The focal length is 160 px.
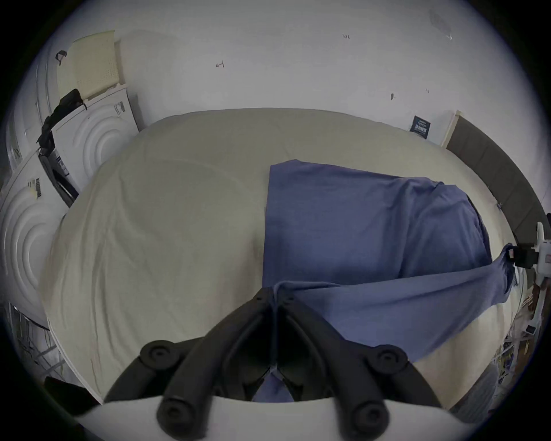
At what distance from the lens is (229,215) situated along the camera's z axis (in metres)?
0.232

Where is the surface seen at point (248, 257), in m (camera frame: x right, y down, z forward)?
(-0.033, 0.044, 0.193)

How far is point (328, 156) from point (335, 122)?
0.349 m

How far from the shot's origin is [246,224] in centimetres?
22.2

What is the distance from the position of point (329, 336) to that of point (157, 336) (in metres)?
0.199

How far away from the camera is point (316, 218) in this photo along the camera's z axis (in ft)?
0.738

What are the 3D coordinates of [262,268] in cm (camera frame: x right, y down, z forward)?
(-1.5, 5.5, 18.4)

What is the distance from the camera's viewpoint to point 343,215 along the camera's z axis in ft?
0.749

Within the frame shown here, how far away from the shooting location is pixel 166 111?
72.2 cm

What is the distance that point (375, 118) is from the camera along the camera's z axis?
0.730m

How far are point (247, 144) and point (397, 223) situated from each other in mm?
370

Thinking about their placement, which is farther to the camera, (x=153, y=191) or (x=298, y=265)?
(x=153, y=191)

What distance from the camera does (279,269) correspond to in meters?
0.183

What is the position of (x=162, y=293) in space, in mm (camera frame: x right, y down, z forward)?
(-142, 90, 160)

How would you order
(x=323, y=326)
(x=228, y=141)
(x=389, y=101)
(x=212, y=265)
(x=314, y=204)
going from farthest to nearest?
(x=389, y=101)
(x=228, y=141)
(x=314, y=204)
(x=212, y=265)
(x=323, y=326)

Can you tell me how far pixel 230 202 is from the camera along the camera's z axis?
247 millimetres

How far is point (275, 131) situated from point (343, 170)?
270 millimetres

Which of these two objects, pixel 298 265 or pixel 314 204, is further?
pixel 314 204

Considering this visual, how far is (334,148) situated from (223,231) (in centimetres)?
34.5

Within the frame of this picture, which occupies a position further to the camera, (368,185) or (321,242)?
(368,185)

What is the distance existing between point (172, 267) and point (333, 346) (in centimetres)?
20.6

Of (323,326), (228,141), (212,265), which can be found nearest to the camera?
(323,326)

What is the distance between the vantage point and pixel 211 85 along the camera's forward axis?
2.093 feet
